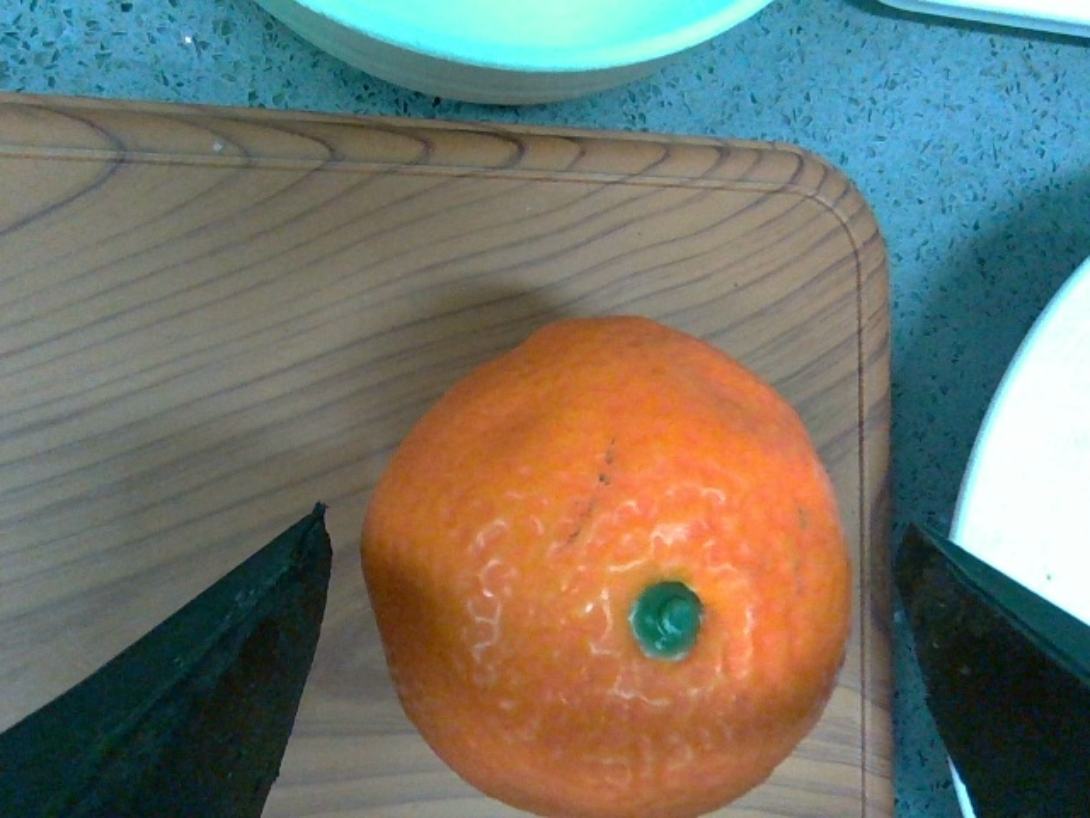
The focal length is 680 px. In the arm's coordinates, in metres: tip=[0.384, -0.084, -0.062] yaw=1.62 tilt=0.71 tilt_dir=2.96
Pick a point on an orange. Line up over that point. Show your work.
Orange: pixel (596, 513)
Spot straight below the gripper: (613, 542)
Offset right in the image: about -0.010 m
Offset up in the image: about 0.003 m
Image right, in the arm's axes = (cos(yaw), sin(yaw)) = (cos(1.62), sin(1.62)) = (-0.049, 0.999)
Image up, in the arm's axes = (-sin(yaw), cos(yaw)) = (-0.999, -0.049)
Move = offset right * image right + offset up * image up = -0.010 * (-0.049, 0.999) + 0.003 * (-0.999, -0.049) = (-0.003, -0.010) m
Target = tip + move = (0.384, -0.084) + (-0.003, -0.010) = (0.381, -0.094) m
Length of the move = sqrt((-0.003)^2 + (-0.010)^2) = 0.010 m
Lined up before the move (within 0.02 m)? 0.010 < 0.02, so yes
